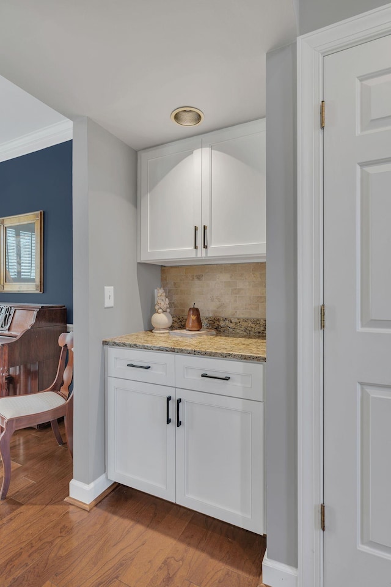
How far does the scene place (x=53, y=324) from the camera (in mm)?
2873

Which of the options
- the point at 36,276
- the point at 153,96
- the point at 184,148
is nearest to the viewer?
the point at 153,96

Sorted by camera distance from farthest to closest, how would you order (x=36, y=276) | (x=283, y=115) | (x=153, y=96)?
(x=36, y=276)
(x=153, y=96)
(x=283, y=115)

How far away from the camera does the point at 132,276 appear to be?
85.2 inches

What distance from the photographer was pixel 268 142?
1330 mm

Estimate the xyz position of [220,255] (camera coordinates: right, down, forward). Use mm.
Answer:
(149, -221, 1891)

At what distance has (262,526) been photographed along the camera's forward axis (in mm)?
1446

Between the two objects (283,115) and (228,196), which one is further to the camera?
(228,196)

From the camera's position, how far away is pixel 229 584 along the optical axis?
52.1 inches

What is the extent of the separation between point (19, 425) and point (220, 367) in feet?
4.42

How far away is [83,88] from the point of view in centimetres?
156

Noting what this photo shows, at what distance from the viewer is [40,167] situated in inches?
126

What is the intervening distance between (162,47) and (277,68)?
0.47m

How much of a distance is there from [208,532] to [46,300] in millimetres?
2472

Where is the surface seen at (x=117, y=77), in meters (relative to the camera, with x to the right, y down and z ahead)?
(-0.36, -1.00, 1.48)

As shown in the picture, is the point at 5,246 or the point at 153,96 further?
the point at 5,246

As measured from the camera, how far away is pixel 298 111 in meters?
1.22

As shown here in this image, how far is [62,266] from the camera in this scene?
120 inches

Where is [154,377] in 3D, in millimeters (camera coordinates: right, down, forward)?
(-220, 455, 1742)

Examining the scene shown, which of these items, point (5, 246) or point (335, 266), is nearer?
point (335, 266)

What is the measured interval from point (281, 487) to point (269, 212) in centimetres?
112

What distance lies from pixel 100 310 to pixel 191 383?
69 centimetres

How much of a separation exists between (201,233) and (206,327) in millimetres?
672
